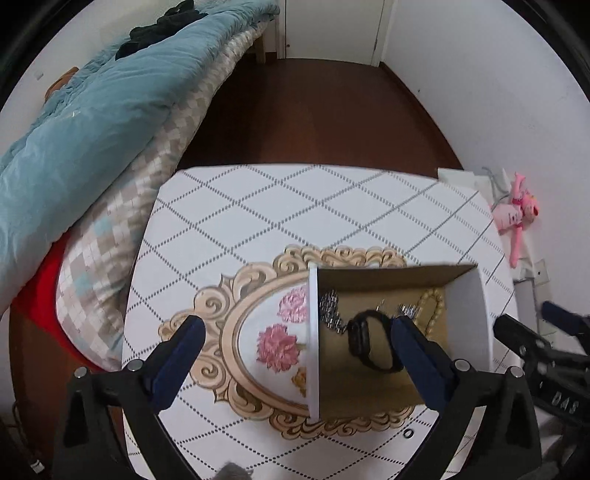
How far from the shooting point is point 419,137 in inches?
41.10

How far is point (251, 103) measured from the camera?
1.11m

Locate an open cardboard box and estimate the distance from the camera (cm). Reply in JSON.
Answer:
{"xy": [468, 307], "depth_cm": 18.7}

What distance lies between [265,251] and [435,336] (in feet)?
0.74

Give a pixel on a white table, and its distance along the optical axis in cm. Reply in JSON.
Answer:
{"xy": [295, 207], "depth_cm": 28.1}

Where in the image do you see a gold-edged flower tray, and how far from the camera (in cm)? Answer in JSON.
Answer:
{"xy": [236, 325], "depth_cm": 22.2}

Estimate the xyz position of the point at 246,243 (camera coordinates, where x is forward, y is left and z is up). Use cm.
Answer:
(25.9, 5.8, 0.8)

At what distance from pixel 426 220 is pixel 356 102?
1.26 meters

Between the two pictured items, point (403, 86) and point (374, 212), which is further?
point (403, 86)

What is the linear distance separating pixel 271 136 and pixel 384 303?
0.98 m

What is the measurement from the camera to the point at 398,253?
0.26 meters

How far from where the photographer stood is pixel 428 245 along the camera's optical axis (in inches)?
10.45

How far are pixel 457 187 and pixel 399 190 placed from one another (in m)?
0.14

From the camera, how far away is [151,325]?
21.4 cm

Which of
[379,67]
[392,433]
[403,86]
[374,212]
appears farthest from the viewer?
[379,67]

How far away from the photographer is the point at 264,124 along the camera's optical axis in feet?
3.33

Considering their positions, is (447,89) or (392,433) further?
(447,89)

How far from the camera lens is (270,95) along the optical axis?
1.15 meters

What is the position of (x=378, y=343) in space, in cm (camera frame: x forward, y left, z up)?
(21.4, -8.6, -9.8)

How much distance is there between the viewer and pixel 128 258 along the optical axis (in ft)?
0.90
